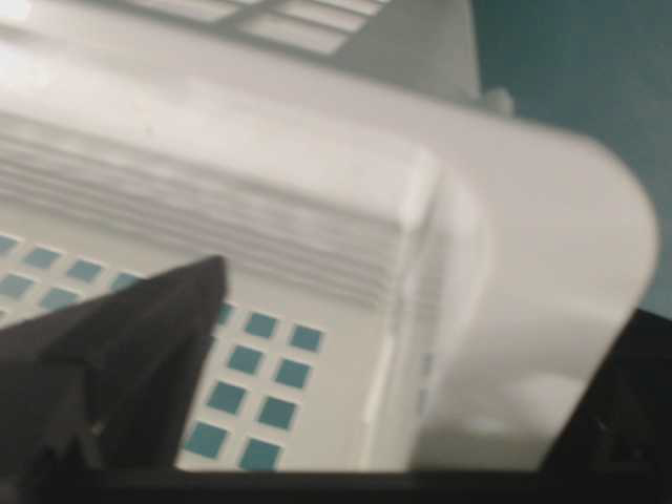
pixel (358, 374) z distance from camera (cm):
22.0
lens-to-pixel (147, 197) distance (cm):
22.5
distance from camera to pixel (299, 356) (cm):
22.3
